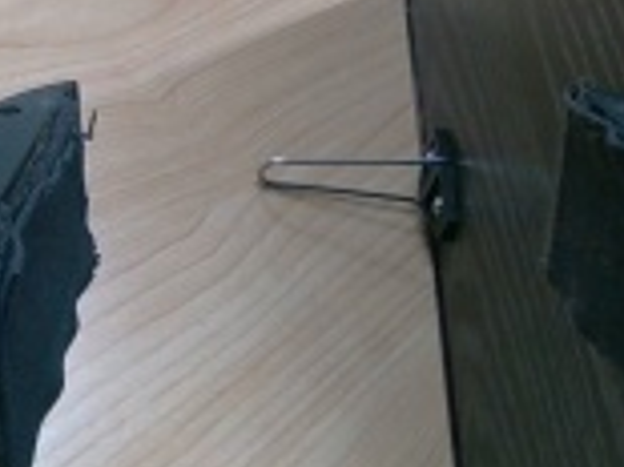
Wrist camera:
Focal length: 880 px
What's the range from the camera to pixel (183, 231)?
29.6 centimeters

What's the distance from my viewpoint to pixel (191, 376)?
27.0 centimeters

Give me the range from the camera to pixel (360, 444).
28.7 centimeters

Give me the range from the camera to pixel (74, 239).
9.8 centimeters

